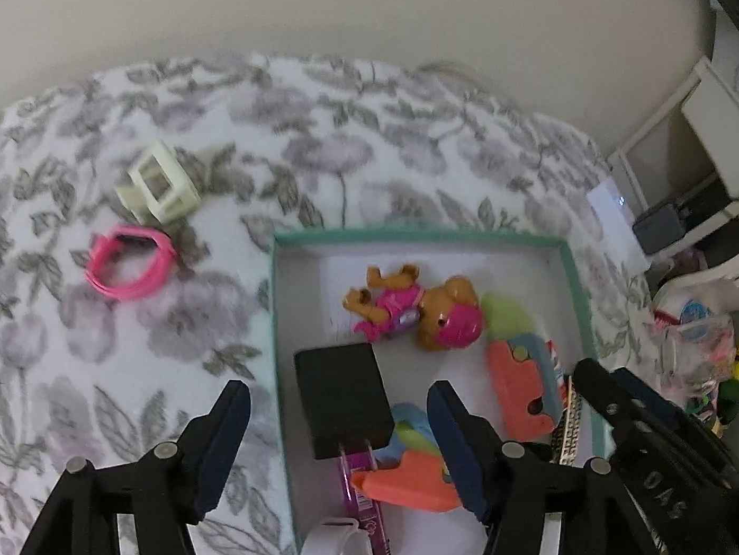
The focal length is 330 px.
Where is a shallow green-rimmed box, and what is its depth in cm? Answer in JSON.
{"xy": [423, 239], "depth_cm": 20.4}
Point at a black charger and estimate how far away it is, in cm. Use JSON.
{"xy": [343, 399], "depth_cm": 14.5}
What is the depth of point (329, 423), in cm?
13.5
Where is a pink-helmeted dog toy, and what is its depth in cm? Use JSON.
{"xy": [417, 310], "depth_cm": 18.0}
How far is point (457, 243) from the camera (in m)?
0.210
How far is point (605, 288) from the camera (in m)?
0.248
